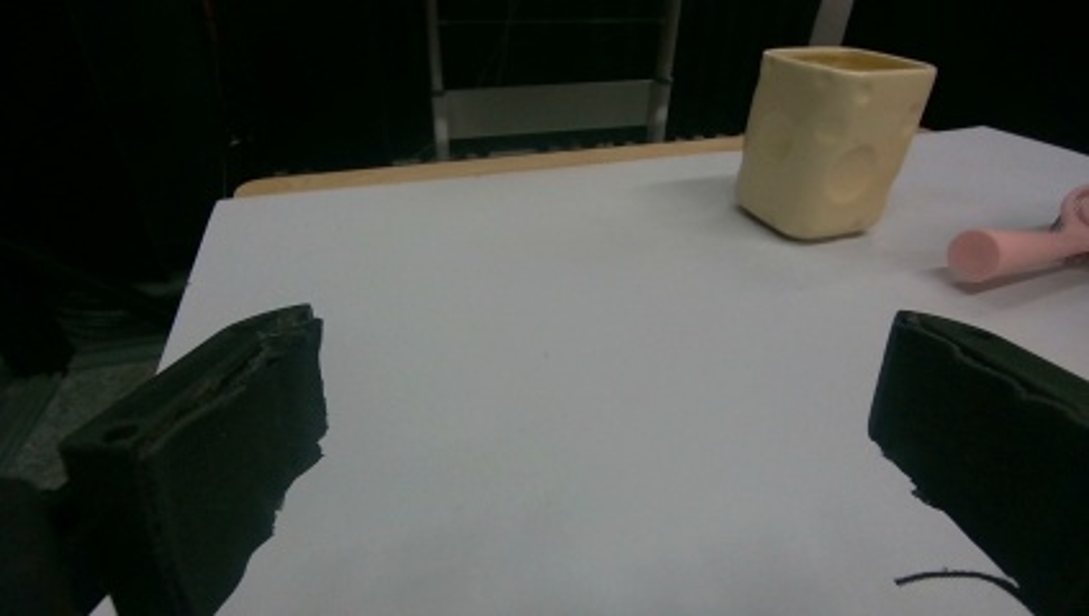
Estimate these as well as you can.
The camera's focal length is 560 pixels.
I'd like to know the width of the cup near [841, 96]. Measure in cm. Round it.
10 centimetres
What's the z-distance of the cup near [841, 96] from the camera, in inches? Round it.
13 inches
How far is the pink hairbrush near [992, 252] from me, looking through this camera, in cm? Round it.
31 centimetres
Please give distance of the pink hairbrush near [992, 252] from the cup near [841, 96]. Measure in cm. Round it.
12 centimetres
